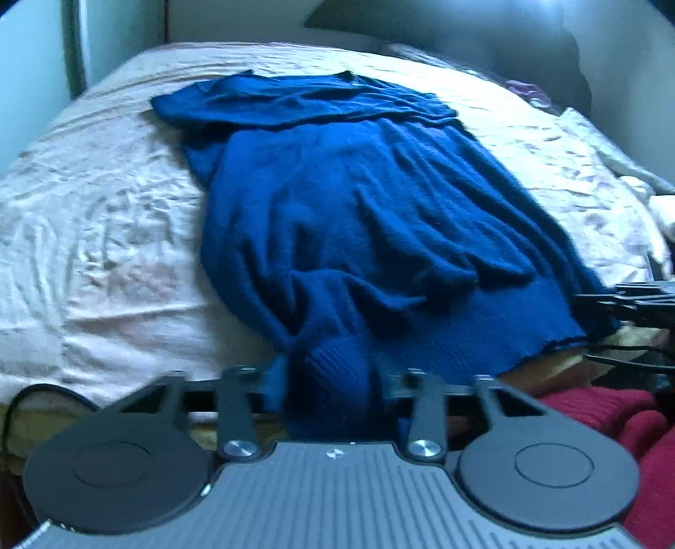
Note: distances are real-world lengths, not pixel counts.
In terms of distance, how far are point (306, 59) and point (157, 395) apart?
72.1cm

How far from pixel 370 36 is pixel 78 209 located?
1.675 meters

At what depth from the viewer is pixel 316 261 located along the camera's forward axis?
7.41 inches

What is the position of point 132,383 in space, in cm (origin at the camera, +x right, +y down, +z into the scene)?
(-10.1, 5.0, 12.8)

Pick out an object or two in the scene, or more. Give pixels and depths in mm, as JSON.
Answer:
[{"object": "bed", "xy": [105, 236], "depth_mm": 179}, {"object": "blue sweater", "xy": [362, 210], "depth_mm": 223}]

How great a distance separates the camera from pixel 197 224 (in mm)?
199

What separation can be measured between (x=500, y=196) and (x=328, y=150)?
0.627 ft

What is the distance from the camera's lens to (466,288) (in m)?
0.189

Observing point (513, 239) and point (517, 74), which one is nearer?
point (513, 239)

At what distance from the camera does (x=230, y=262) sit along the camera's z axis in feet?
0.563

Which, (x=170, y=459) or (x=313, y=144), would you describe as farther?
(x=313, y=144)

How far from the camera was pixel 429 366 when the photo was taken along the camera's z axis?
15.6cm

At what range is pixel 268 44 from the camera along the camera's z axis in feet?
2.141

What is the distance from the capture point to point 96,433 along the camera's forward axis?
5.3 cm

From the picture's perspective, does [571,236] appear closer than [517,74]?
Yes

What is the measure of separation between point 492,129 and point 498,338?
1.535ft

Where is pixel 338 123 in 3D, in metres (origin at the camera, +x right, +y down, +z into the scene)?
(0.004, -0.184, 0.330)

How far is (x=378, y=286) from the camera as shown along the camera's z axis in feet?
0.609
